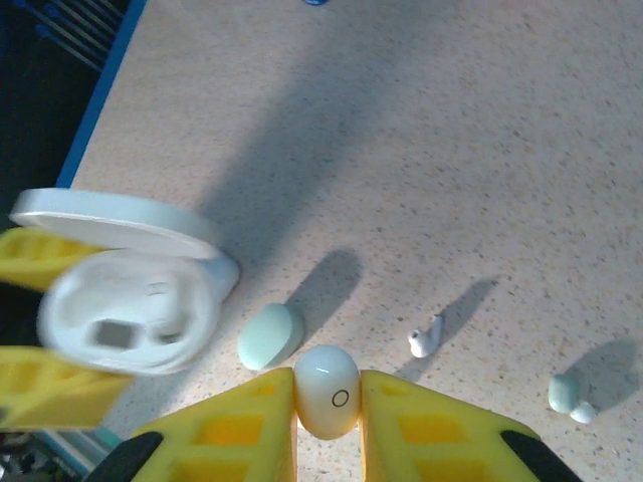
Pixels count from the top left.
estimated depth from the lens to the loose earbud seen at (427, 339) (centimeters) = 26.6
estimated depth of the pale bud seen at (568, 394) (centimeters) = 22.2
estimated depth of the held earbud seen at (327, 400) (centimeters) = 8.2
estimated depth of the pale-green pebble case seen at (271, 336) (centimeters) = 31.3
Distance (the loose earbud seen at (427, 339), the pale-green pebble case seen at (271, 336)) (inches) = 4.8
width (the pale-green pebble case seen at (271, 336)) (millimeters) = 44
